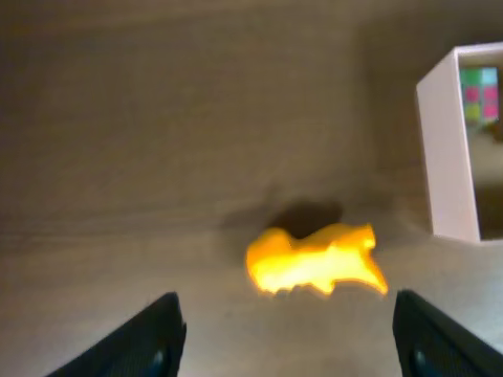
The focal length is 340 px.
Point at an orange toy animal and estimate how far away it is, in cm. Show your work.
Location: (323, 260)
Endpoints: (246, 261), (371, 258)
Size in pixels = √((371 − 246)² + (261 − 258)²) = 125 px
True size ≈ 12.9 cm
Depth = focal length × true size / size in pixels = 340 × 12.9 / 125 = 35.1 cm
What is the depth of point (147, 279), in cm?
40.9
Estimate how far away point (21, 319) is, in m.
0.407
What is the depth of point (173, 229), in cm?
41.2
